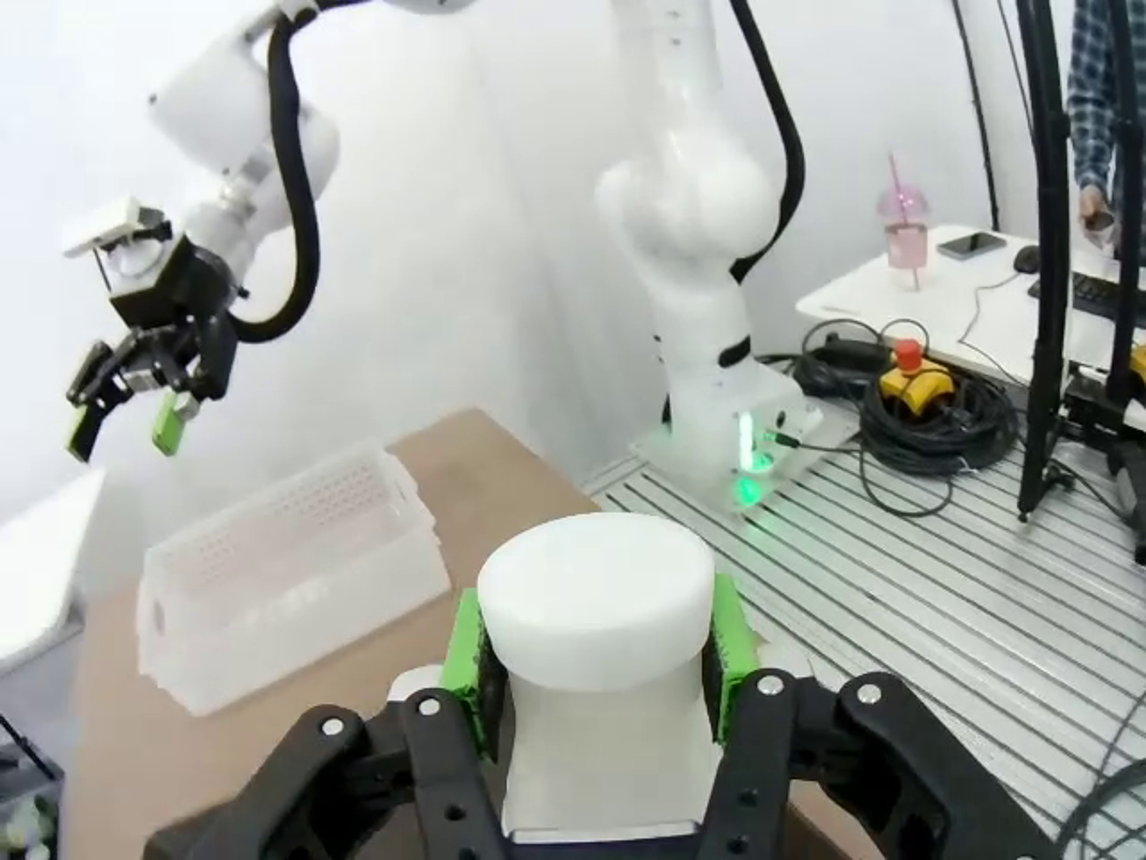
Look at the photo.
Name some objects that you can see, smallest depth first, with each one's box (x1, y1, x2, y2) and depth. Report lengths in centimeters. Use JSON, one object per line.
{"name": "white plastic basket", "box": [136, 444, 449, 715], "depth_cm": 61.2}
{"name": "black keyboard", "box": [1028, 272, 1146, 328], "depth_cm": 79.7}
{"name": "pink cup with straw", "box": [877, 154, 929, 290], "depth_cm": 94.0}
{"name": "black computer mouse", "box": [1013, 245, 1040, 274], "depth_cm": 98.2}
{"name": "smartphone", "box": [936, 233, 1006, 260], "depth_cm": 111.1}

